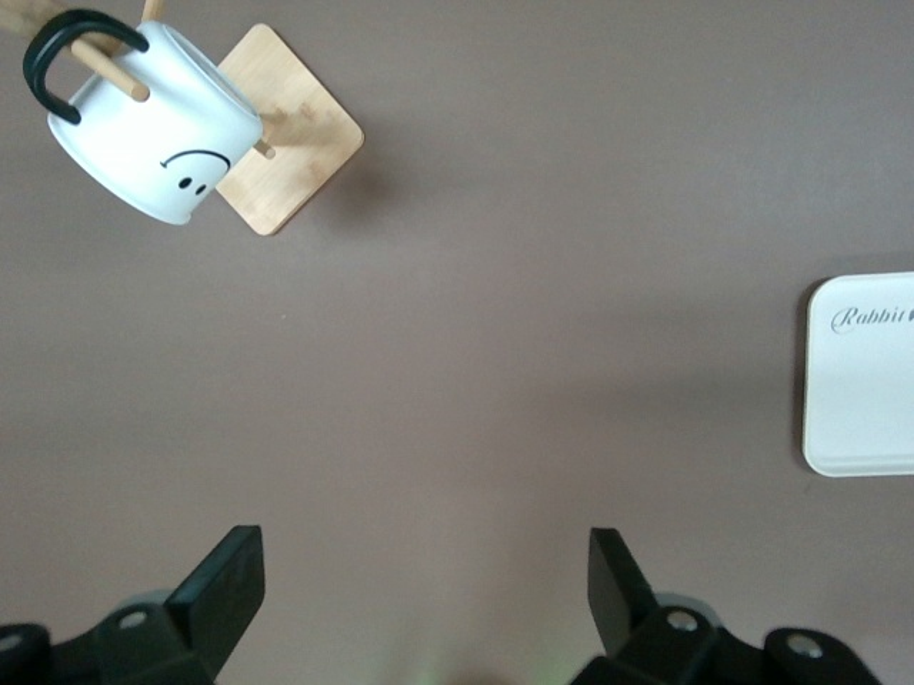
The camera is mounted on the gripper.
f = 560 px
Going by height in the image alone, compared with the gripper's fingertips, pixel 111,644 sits lower.
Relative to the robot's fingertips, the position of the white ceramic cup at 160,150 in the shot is higher.
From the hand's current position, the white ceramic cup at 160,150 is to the left.
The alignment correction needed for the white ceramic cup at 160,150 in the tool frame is 0.161m to the left and 0.161m up.
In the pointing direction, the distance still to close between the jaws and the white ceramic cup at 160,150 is 0.163m.
